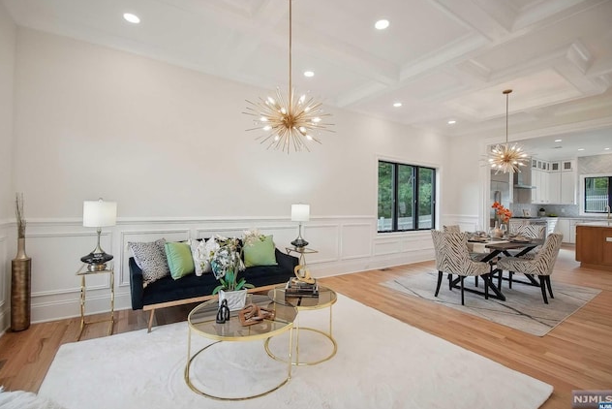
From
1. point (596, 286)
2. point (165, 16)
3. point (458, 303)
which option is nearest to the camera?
point (165, 16)

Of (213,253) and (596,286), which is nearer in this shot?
(213,253)

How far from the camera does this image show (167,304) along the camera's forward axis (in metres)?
3.01

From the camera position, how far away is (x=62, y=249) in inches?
128

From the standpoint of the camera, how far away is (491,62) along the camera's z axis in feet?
12.8

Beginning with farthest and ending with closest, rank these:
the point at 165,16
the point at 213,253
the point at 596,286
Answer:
1. the point at 596,286
2. the point at 165,16
3. the point at 213,253

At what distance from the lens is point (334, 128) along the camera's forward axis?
17.8 ft

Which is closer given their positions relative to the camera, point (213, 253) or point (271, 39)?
point (213, 253)

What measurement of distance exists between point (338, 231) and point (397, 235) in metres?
1.67

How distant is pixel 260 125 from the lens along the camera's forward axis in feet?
15.0

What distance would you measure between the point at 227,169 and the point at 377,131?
3367mm

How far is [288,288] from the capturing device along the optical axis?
2817 millimetres

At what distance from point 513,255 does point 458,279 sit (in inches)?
48.6

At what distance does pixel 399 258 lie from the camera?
6425 millimetres

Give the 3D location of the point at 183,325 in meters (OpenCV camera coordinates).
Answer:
(-1.32, 1.30, 3.11)

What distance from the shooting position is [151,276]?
3.15 m

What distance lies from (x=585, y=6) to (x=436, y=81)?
1.89m

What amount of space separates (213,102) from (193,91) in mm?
296

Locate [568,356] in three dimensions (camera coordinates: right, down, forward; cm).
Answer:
(235, 135, 257)

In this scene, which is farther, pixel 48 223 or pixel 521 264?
pixel 521 264

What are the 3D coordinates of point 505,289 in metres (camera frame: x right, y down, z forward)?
(3.18, 1.35, 4.57)

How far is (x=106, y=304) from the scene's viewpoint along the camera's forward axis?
348 cm

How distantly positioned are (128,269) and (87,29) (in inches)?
111
